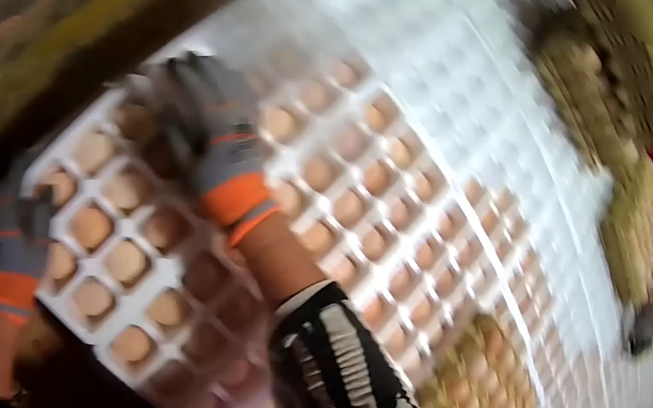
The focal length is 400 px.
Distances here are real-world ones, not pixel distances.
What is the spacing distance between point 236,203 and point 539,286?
2.027 feet

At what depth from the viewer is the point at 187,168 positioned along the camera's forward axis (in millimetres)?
313

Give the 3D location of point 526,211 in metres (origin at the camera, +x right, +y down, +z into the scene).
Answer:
(0.363, 0.001, 0.649)

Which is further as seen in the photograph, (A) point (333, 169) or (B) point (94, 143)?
(A) point (333, 169)

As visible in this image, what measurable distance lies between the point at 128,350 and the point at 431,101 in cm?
52.8

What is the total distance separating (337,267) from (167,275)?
205mm

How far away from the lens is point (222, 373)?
424mm

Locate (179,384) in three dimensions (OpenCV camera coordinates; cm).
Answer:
(-16.6, 20.7, 39.9)

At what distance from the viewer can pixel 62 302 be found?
33.6 centimetres

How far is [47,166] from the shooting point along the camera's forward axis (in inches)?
12.85

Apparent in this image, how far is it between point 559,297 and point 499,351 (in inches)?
10.60

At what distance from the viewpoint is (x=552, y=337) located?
705 millimetres

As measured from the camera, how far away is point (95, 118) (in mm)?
361

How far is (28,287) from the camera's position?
27.6 centimetres

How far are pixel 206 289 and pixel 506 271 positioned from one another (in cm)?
49.1

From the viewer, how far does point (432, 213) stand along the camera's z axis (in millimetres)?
545

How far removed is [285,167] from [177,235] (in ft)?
0.471

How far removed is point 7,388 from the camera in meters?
0.234

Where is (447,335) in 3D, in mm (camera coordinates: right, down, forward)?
(191, 192, 560)

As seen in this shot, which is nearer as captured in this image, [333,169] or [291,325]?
[291,325]

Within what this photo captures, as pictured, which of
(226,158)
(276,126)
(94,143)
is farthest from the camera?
(276,126)

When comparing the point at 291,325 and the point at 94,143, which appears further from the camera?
the point at 94,143

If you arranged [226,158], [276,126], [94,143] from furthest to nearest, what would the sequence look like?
1. [276,126]
2. [94,143]
3. [226,158]
